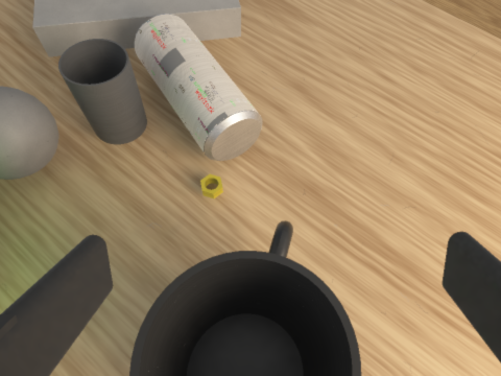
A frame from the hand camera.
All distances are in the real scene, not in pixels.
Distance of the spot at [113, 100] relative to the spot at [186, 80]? 2 in.
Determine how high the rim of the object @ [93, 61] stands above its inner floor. 3 in.
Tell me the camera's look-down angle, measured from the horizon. 61 deg.
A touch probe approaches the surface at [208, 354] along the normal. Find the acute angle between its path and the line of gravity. 0 deg.
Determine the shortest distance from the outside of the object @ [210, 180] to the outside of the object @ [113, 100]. 3 in.
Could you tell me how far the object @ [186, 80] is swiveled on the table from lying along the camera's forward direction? 35 deg.
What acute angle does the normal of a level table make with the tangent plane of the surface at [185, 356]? 7 deg.
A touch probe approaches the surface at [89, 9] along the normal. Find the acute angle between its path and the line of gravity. 0 deg.
